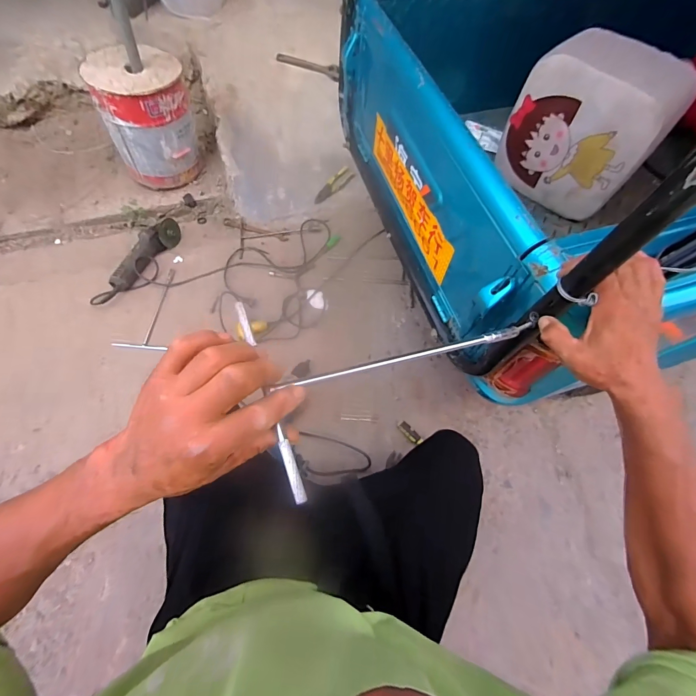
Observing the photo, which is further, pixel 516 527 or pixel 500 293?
pixel 516 527

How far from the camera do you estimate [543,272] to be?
1.421ft

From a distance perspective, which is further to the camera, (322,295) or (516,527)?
(322,295)

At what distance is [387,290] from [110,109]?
1.042 metres

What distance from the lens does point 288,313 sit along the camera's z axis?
1.154 meters

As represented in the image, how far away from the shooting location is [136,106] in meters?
1.121

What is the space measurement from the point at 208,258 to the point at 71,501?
1.095 meters

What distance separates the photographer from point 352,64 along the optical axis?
2.657 ft

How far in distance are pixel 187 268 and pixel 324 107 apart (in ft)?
2.843

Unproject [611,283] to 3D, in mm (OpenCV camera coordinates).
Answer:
(262, -64, 354)

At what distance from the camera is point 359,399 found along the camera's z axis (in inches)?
39.31

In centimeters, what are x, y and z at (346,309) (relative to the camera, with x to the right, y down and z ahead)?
(-0.4, -12.5, 115.0)

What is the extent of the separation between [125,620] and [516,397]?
933 millimetres

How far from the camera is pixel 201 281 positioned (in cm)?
120.0

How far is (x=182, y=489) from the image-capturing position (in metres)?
0.262

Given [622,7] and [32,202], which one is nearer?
[622,7]

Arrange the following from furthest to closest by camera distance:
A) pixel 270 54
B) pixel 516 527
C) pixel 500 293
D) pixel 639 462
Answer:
pixel 270 54
pixel 516 527
pixel 500 293
pixel 639 462

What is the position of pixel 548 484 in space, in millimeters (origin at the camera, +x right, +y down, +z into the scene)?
(519, 353, 922)

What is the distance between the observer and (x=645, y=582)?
1.118 ft

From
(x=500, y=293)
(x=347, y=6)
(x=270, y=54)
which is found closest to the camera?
(x=500, y=293)

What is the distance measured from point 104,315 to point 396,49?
3.473 ft

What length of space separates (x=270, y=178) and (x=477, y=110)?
2.688 ft

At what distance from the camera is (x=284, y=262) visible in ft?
4.127
